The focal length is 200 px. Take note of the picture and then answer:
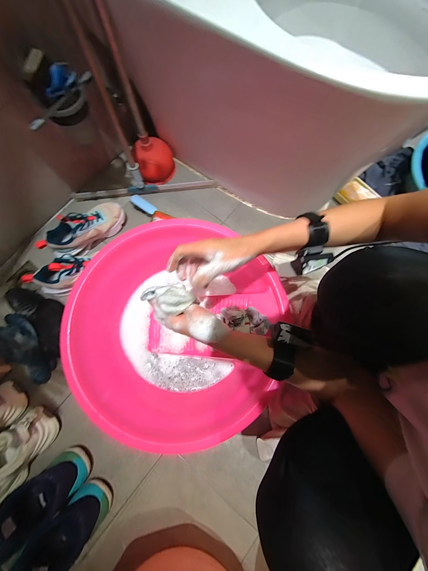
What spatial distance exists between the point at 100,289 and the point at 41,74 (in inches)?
18.12

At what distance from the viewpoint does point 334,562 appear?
0.16 m

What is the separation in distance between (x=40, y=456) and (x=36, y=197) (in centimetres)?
72.6

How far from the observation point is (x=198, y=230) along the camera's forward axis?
504 mm

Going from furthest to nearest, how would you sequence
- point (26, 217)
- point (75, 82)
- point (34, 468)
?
point (26, 217), point (34, 468), point (75, 82)

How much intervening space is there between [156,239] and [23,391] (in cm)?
56.2

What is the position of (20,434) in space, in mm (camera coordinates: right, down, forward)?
(-456, 351, 474)

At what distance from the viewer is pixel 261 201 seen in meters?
0.68

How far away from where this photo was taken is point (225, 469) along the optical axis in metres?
0.51

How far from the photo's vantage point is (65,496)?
17.74 inches

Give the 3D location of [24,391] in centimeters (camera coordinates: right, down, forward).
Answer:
(-52.7, 29.5, 56.3)

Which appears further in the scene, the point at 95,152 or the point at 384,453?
the point at 95,152

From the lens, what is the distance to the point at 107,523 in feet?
1.60

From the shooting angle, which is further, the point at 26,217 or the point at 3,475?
the point at 26,217

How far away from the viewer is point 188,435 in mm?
402

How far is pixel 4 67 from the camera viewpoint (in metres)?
0.44

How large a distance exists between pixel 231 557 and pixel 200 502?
14.2cm

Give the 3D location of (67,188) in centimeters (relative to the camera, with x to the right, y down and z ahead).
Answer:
(-46.9, -31.1, 67.0)

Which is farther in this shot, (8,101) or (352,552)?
(8,101)

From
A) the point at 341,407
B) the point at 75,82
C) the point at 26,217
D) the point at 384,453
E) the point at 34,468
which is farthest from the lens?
the point at 26,217

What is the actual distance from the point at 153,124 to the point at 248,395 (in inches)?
32.28

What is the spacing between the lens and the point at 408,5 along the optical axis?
15.07 inches

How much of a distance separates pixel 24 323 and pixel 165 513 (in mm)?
638
